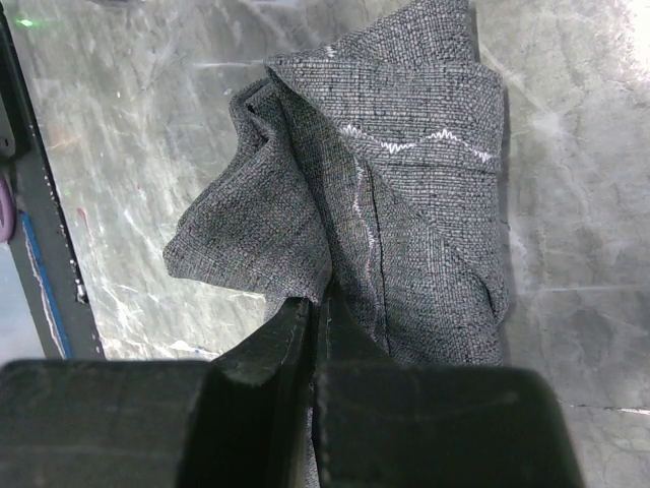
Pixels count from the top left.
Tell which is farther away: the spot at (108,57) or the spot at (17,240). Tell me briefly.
The spot at (17,240) lies farther out.
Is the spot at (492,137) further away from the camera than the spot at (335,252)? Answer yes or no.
no
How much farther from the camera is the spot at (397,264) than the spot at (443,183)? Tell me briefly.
The spot at (397,264) is farther by 0.025 meters.
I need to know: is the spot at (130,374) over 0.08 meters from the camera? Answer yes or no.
no
